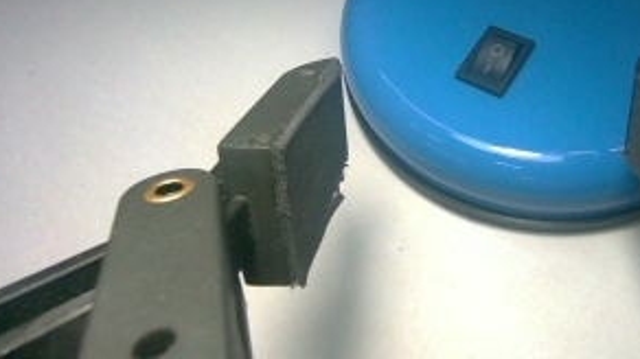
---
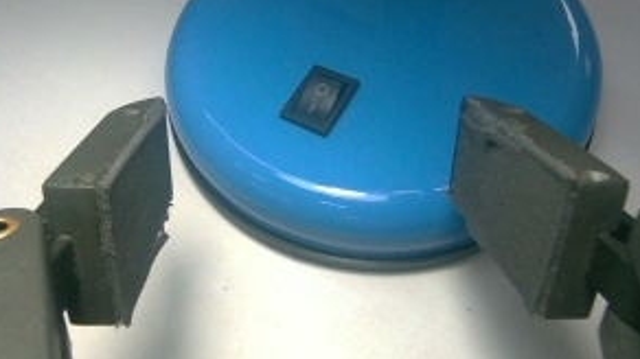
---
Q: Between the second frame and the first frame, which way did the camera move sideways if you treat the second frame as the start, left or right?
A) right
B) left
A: B) left
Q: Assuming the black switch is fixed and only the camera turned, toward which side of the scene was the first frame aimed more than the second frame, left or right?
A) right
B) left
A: B) left
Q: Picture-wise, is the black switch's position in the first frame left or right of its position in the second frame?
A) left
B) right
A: B) right
